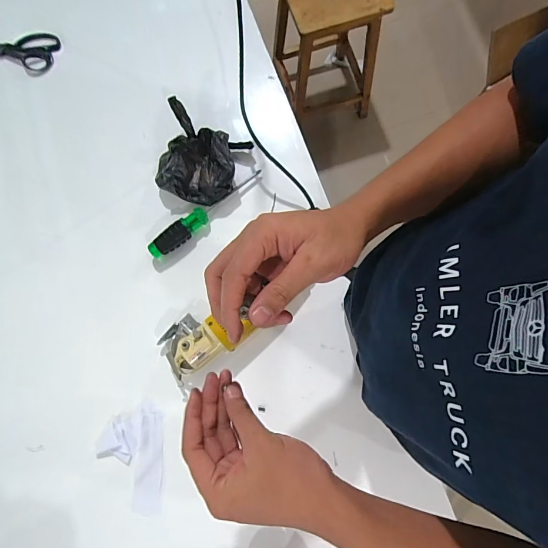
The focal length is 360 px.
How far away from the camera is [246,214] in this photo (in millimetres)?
609

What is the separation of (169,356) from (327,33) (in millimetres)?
1099

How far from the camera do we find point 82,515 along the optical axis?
1.711 ft

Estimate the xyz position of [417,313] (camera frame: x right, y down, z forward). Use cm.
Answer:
(12.0, 3.3, 30.3)

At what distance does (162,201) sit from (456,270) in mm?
487

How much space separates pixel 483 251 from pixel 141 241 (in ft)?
1.670

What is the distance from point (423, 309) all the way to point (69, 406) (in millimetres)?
536

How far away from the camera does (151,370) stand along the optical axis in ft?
1.852

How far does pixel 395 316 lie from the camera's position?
1.112ft

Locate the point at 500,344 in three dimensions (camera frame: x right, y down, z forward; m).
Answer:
(0.144, 0.045, 0.232)

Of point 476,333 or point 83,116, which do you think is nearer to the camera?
point 476,333

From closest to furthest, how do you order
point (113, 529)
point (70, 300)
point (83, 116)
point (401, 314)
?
1. point (401, 314)
2. point (113, 529)
3. point (70, 300)
4. point (83, 116)

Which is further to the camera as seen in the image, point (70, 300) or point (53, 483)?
point (70, 300)

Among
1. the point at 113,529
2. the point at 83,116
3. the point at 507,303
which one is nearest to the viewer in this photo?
the point at 507,303

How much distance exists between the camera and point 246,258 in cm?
28.4

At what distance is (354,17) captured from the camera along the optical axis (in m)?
1.070

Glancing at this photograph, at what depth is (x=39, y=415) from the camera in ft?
1.832

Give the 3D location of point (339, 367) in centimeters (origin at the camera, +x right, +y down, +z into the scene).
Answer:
(10.0, 14.2, 55.7)

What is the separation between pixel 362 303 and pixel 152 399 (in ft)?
1.144

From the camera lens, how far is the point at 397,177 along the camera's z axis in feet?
1.097

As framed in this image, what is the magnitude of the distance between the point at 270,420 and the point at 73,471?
0.978ft

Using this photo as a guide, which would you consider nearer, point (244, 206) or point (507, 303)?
point (507, 303)

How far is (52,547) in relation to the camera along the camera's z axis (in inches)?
20.24
